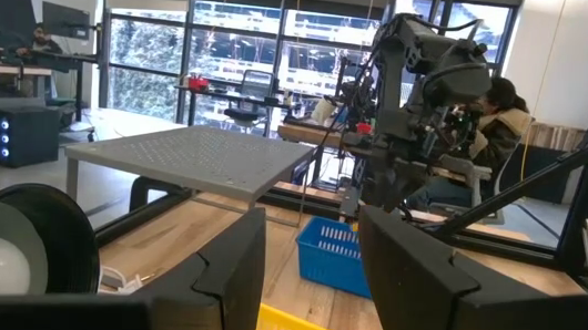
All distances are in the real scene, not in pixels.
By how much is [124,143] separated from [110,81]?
468.8 centimetres

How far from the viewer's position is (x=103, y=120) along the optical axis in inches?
169.46

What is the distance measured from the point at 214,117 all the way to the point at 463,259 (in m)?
4.362

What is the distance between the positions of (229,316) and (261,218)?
3.7cm

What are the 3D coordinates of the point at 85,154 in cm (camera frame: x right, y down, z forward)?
(-23.2, -1.2, 39.2)

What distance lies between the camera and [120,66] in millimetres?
4446

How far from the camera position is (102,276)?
41.0 centimetres

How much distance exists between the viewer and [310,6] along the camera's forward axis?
400.4 centimetres

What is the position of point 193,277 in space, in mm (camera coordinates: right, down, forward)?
(-18, 20, 63)

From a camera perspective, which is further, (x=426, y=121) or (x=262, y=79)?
(x=262, y=79)

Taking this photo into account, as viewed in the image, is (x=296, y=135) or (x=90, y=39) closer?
(x=296, y=135)

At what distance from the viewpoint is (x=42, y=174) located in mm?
2993

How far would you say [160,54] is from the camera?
14.270 ft

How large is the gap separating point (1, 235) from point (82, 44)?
4.279 meters

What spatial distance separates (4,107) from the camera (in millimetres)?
3040

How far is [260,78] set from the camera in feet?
13.668

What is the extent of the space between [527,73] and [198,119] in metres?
3.614

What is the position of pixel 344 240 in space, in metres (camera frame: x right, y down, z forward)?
(0.080, 0.120, 0.575)

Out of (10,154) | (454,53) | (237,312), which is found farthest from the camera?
(10,154)

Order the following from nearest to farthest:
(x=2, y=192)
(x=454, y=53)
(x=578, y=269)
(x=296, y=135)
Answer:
1. (x=2, y=192)
2. (x=454, y=53)
3. (x=578, y=269)
4. (x=296, y=135)

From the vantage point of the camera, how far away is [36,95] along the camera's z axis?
3467mm

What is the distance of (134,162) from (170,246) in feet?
0.629
